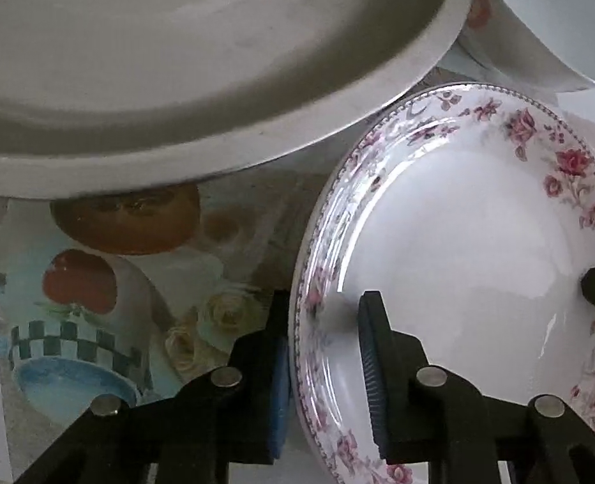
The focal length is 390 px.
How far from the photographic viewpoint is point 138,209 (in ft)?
0.403

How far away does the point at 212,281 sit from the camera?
0.415 ft

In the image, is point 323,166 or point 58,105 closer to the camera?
point 58,105

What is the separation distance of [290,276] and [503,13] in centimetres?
12.6

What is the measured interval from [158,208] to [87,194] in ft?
0.205

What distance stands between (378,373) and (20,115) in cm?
11.5

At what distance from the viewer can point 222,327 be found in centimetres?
12.5

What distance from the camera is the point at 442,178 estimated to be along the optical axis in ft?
0.469

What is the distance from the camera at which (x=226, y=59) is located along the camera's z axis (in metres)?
0.108

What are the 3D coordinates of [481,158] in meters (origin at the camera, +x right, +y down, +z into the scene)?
(0.077, -0.034, 0.148)

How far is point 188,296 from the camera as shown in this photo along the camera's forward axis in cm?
12.4

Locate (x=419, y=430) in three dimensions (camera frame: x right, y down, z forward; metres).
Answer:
(0.023, 0.037, 0.068)

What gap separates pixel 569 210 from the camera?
0.157 meters

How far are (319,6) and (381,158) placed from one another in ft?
0.188

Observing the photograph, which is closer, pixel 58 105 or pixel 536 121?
pixel 58 105

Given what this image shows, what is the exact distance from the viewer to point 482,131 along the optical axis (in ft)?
0.468

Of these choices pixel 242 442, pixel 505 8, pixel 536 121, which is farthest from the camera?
pixel 536 121

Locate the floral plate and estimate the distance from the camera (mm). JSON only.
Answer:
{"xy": [477, 236], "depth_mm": 147}
